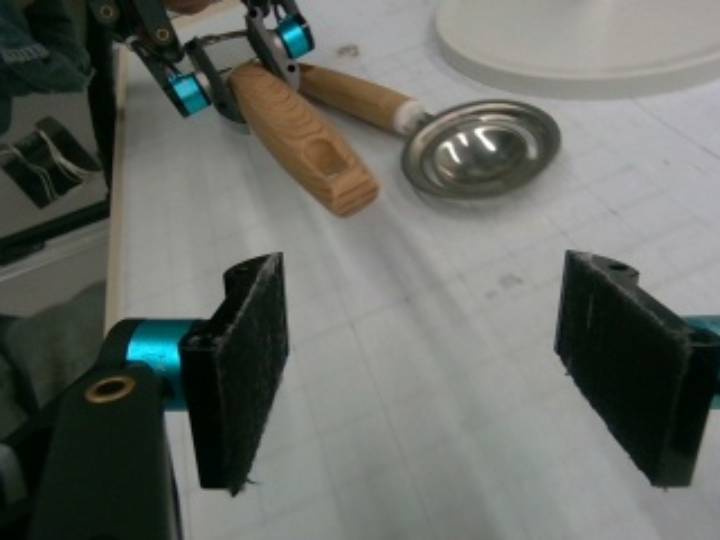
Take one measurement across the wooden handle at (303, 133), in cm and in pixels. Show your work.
Real span: about 2.2 cm
Edge pixels: (277, 160), (320, 117)
Span in the image = sqrt((320 - 277)^2 + (160 - 117)^2) = 61 px
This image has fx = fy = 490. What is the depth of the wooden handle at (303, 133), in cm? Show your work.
Depth = focal length * real span / span in the image = 490 * 2.2 / 61 = 17.7 cm
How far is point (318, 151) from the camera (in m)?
0.17
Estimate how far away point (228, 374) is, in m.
0.07
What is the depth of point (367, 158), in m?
0.26
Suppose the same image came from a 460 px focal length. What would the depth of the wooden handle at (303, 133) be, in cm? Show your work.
Depth = focal length * real span / span in the image = 460 * 2.2 / 61 = 16.6 cm
